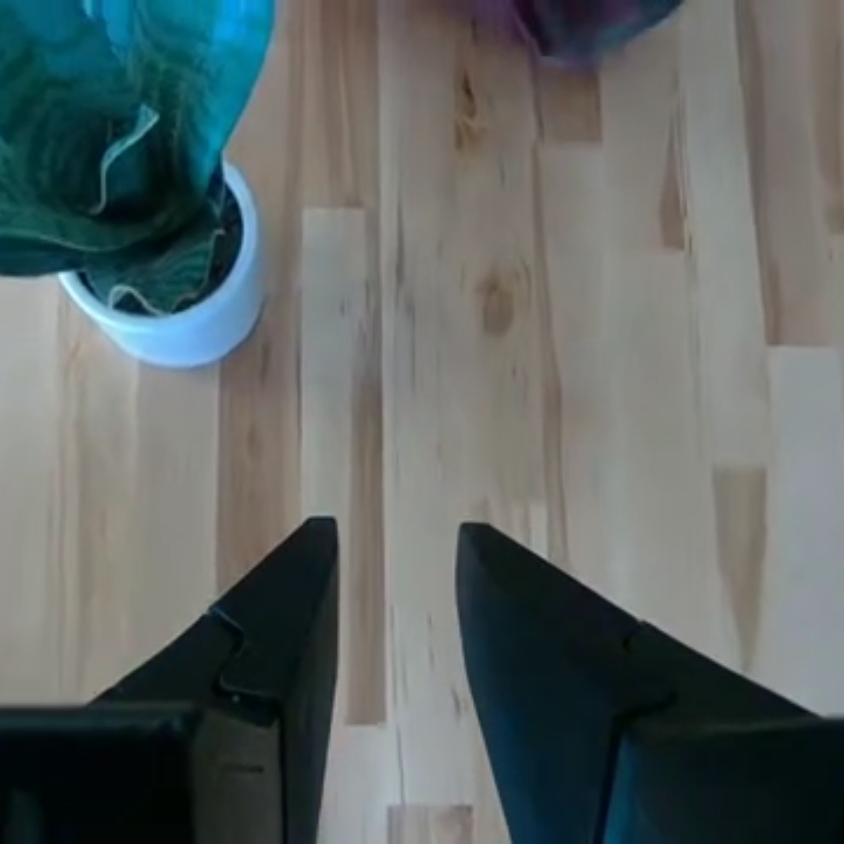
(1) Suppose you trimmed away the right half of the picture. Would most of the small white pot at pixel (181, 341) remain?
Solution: yes
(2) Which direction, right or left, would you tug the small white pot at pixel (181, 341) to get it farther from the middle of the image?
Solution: left
